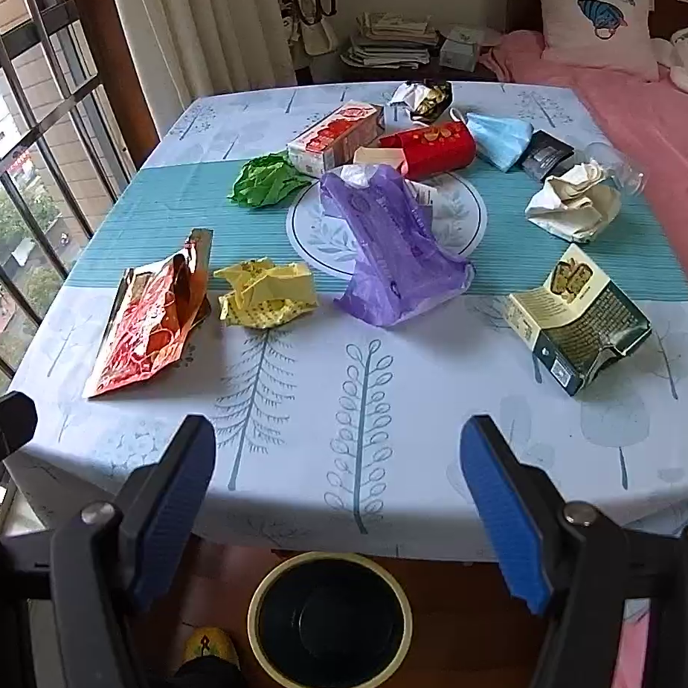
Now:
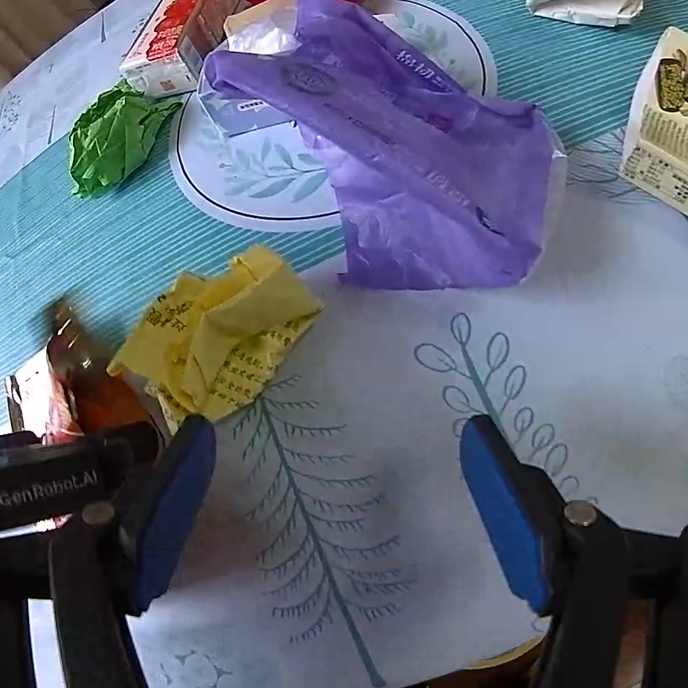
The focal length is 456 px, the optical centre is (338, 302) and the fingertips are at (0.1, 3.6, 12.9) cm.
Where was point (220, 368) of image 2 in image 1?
[257, 304]
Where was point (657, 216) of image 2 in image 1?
[511, 343]
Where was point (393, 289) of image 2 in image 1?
[355, 317]
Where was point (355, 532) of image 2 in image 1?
[271, 407]
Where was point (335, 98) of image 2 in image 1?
[363, 215]
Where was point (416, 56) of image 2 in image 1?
[420, 214]
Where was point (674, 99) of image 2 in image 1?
[560, 286]
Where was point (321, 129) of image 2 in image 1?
[352, 228]
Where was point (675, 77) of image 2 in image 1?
[564, 274]
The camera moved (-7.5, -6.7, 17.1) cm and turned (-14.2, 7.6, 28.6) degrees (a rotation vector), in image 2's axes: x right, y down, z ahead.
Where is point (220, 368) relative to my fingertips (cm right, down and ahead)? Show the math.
Same point in image 1: (257, 304)
Lens distortion: small
With the camera's turn undone = (257, 304) rotated by (14.2, -7.6, -28.6) degrees = (176, 248)
Shift in y = 248 - 368 = -120 px
Pixels from centre = 248 - 302 = -54 px
Depth = (focal length * move down - pixels from centre * move ahead) / shift = (456 * (-6.7) - (-54) * 17.1) / (-120) = (-3055.2 - (-923.4)) / (-120) = -2131.8 / (-120) = 17.8 cm
Right of the camera ≈ -4.7 cm
Down from the camera ≈ 2.7 cm
Offset = (right, down, depth) - fingertips = (-4.7, 2.7, 17.8) - (0.1, 3.6, 12.9) = (-4.8, -0.9, 4.9) cm
Between the fingers? no
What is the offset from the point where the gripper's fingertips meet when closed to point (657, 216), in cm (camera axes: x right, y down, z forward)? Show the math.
Same point in image 1: (511, 343)
Lens distortion: too large to triangulate
Estimated depth ≈ 17.0 cm
Right of the camera ≈ 14.7 cm
Down from the camera ≈ -4.0 cm
Offset = (right, down, depth) - fingertips = (14.7, -4.0, 17.0) - (0.1, 3.6, 12.9) = (14.6, -7.6, 4.1) cm
Between the fingers? no
